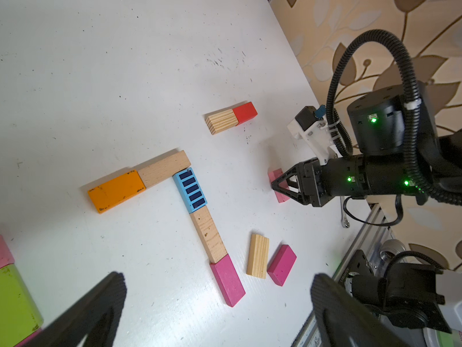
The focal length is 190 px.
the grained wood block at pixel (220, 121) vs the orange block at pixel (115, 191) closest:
orange block
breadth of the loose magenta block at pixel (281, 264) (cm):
4
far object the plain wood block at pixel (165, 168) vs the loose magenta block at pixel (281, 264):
loose magenta block
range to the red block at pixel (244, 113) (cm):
38
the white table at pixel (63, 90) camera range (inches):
10
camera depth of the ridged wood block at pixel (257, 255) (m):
0.32
